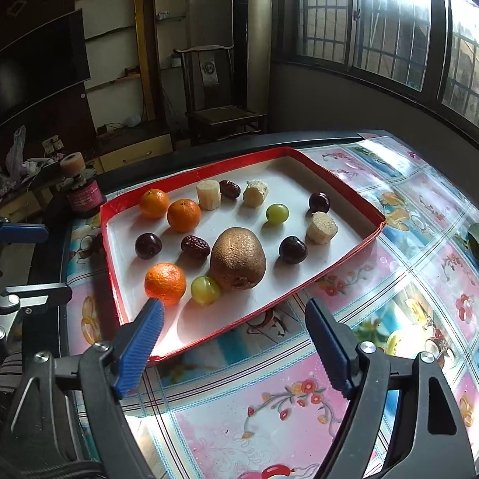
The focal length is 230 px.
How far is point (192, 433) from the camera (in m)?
0.121
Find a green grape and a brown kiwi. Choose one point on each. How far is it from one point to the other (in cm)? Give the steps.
Green grape: at (204, 288), depth ≈ 17.9 cm
Brown kiwi: at (237, 260), depth ≈ 17.5 cm
Gap in the image plane ≈ 3.5 cm
Depth gap = 17.9 - 17.5 = 0.4 cm
Straight-line distance = √(gap in the image plane² + depth gap²) = √(3.5² + 0.4²) = 3.5 cm
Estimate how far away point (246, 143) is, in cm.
39.8
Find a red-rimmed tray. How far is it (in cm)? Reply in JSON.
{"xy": [290, 173], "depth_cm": 32.8}
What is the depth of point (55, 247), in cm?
23.2
